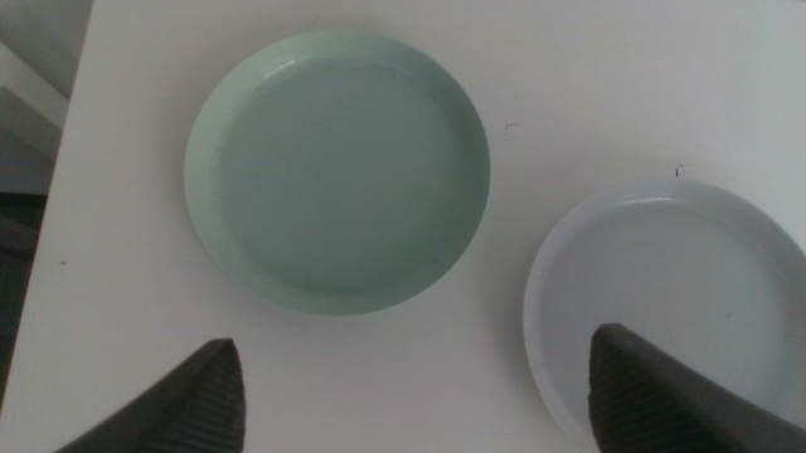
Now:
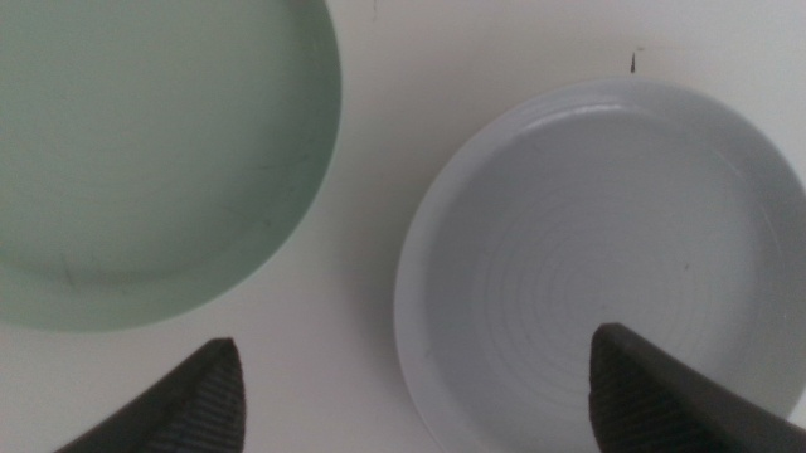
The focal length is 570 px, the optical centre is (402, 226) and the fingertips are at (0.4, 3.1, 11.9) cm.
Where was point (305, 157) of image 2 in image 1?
[461, 220]
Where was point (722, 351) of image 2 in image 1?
[762, 380]
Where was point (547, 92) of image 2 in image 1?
[619, 184]
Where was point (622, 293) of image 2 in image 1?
[683, 330]
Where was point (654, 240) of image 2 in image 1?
[703, 293]
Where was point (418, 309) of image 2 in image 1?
[537, 330]
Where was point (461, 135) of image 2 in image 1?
[561, 212]
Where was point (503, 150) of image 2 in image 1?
[590, 223]
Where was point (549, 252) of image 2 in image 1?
[628, 296]
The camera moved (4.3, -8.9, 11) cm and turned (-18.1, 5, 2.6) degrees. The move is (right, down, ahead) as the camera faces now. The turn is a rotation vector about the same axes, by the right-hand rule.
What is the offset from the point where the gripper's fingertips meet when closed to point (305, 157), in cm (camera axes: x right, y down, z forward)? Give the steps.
In image 1: (461, 220)
Lens distortion: small
Corrected for the turn = (461, 220) rotated by (18.1, -5, -2.6) degrees = (408, 32)
Disparity in y = 32 - 157 = -125 px
Pixels from centre = 32 - 226 = -194 px
Depth = (focal length · move down - pixels from centre · move ahead) / disparity = (570 · (-8.9) - (-194) · 11) / (-125) = (-5073 - (-2134)) / (-125) = -2939 / (-125) = 23.5 cm
Right of the camera = (x - centre x) · depth / focal length = (305 - 402) · 23.5 / 570 = -4.0 cm
Down from the camera = (y - centre y) · depth / focal length = (157 - 226) · 23.5 / 570 = -2.8 cm
Offset = (right, down, depth) - fingertips = (-4.0, -2.8, 23.5) - (0.4, 3.1, 11.9) = (-4.4, -5.9, 11.6) cm
Between the fingers? no
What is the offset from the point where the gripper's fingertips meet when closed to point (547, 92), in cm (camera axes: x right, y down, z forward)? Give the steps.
In image 1: (619, 184)
Lens distortion: small
Corrected for the turn = (619, 184) rotated by (18.1, -5, -2.6) degrees = (572, -13)
Disparity in y = -13 - 92 = -105 px
Pixels from centre = -13 - 226 = -239 px
Depth = (focal length · move down - pixels from centre · move ahead) / disparity = (570 · (-8.9) - (-239) · 11) / (-105) = (-5073 - (-2629)) / (-105) = -2444 / (-105) = 23.3 cm
Right of the camera = (x - centre x) · depth / focal length = (547 - 402) · 23.3 / 570 = 5.9 cm
Down from the camera = (y - centre y) · depth / focal length = (92 - 226) · 23.3 / 570 = -5.5 cm
Offset = (right, down, depth) - fingertips = (5.9, -5.5, 23.3) - (0.4, 3.1, 11.9) = (5.5, -8.6, 11.4) cm
Between the fingers? no
